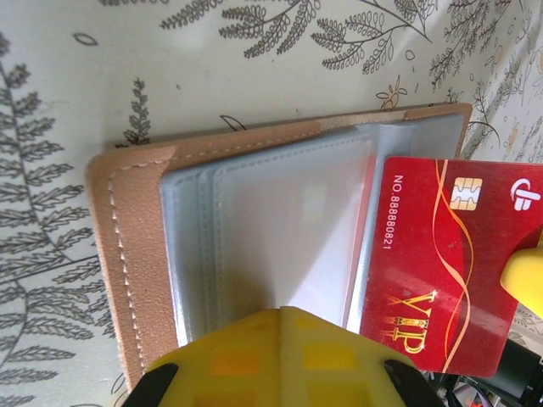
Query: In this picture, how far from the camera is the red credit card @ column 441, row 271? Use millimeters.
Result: About 113 mm
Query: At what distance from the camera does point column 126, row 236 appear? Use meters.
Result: About 0.062 m
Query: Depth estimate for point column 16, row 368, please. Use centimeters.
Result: About 6.3 cm
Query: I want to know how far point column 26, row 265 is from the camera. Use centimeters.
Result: About 5.8 cm
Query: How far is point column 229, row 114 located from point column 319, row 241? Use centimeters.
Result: About 4.6 cm
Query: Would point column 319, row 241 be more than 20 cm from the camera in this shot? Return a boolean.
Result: False
